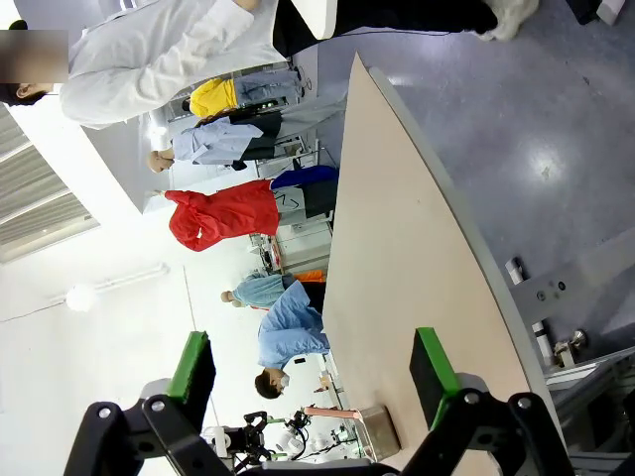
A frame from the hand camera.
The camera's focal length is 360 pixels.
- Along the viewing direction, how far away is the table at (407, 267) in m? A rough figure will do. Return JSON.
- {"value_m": 0.39}
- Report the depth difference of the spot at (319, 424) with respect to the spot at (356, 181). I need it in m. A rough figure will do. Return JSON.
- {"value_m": 3.75}
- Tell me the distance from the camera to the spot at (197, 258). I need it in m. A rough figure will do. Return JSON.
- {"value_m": 5.37}
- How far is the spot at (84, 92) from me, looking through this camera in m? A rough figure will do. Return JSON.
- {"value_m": 0.74}
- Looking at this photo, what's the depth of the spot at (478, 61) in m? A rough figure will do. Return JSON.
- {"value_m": 1.16}
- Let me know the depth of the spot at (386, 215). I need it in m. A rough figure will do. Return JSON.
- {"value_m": 0.41}
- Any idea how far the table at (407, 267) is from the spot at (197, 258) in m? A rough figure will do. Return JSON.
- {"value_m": 5.36}
